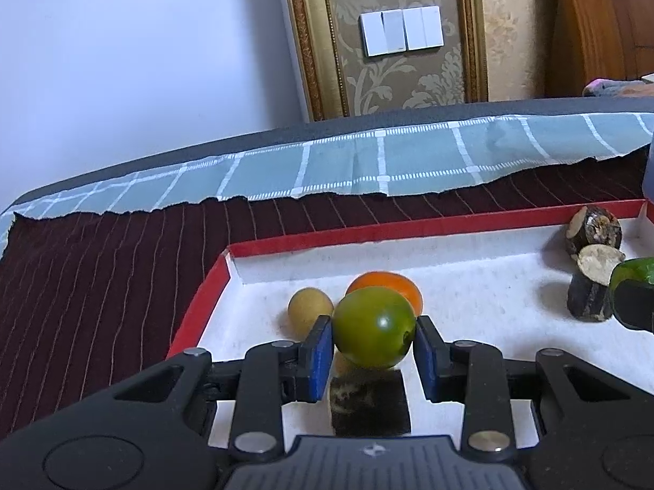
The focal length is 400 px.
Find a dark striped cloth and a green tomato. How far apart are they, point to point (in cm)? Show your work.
Dark striped cloth: at (85, 299), depth ≈ 28.8 cm
Green tomato: at (372, 321), depth ≈ 13.8 cm
Difference in the image plane ≈ 26.1 cm
Depth difference = 28.8 - 13.8 = 15.0 cm
Distance = sqrt(difference in the image plane^2 + depth difference^2) = sqrt(26.1^2 + 15.0^2) = 30.1 cm
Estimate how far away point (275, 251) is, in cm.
26.4
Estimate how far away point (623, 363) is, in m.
0.181
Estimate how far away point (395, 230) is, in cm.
26.4
